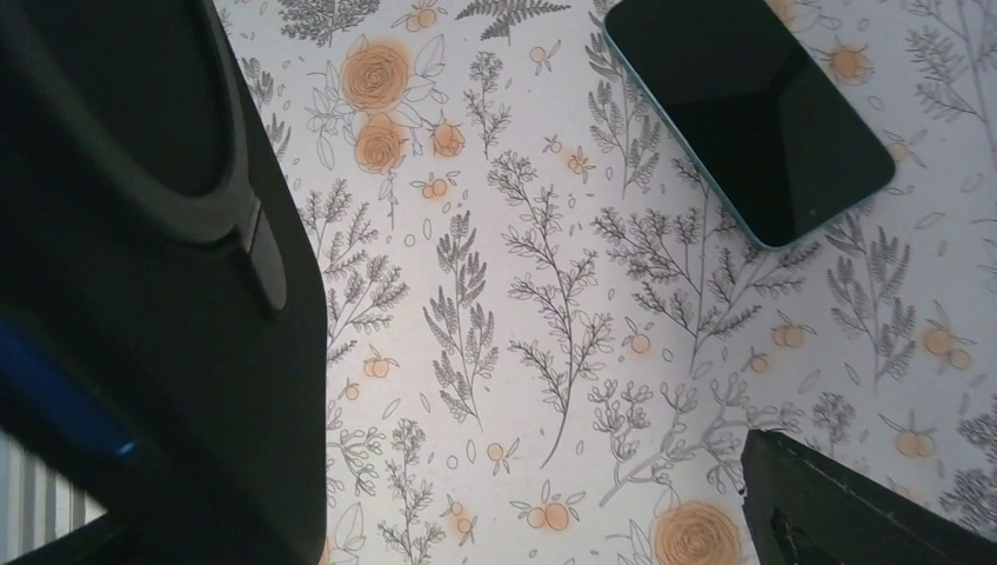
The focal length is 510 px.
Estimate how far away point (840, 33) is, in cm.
24.2
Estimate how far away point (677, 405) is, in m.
0.240
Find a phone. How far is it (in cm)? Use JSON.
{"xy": [790, 158], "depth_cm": 23.2}
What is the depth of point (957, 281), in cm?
22.5
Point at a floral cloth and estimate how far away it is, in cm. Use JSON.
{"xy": [573, 336], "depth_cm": 25.0}
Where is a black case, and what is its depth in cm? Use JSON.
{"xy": [164, 297], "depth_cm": 4.9}
